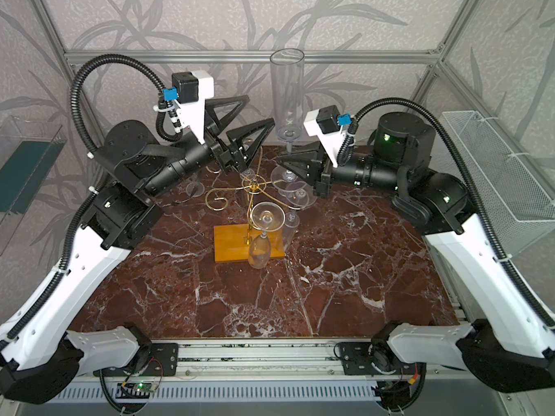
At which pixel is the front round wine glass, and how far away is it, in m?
(266, 217), 0.632 m
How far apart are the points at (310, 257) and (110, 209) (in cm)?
69.7
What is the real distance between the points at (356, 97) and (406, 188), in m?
0.774
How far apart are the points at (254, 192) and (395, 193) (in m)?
0.328
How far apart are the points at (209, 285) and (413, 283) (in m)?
0.595
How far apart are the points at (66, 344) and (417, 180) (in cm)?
60.6
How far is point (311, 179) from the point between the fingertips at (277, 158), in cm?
7.1
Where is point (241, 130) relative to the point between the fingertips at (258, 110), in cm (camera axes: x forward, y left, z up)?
-5.6, 2.7, -3.8
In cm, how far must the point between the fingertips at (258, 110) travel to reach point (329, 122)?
10.8
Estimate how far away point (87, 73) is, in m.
0.330
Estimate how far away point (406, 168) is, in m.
0.415
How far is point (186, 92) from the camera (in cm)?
37.5
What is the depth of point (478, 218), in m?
0.405
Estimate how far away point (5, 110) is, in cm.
75.4
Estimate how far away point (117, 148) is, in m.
0.357
